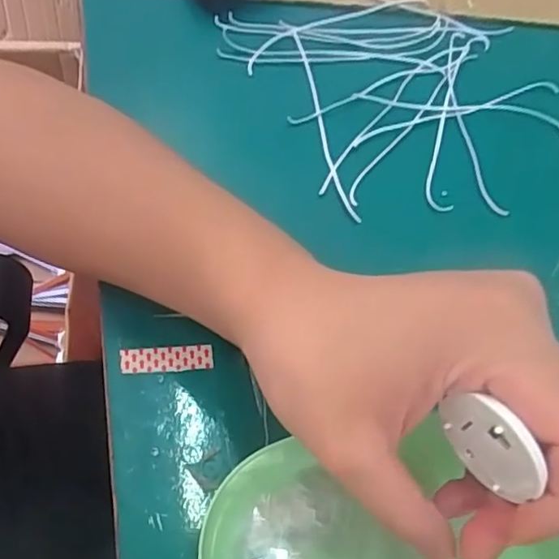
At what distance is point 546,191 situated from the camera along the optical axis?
45.8cm

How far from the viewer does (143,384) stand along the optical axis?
0.266 meters

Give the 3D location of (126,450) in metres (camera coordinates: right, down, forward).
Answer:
(-0.070, 0.079, 0.248)

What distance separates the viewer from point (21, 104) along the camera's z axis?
0.869ft

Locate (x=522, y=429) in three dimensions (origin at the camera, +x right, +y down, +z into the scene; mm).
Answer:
(63, 43, 164)

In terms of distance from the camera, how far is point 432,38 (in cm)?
39.7

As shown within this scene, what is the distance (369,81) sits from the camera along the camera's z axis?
0.378 m

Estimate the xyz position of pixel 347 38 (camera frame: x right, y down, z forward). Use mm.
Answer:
(32, -128, 395)

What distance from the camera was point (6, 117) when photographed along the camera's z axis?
0.872ft

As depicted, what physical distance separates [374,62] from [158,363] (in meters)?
0.221

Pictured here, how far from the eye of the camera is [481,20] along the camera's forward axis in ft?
1.341

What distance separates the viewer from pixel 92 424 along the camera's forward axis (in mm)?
470

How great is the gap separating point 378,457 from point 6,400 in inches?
15.40

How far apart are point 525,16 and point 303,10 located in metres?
0.131

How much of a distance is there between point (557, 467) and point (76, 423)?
401 millimetres

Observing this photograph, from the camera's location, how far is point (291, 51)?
0.382 meters
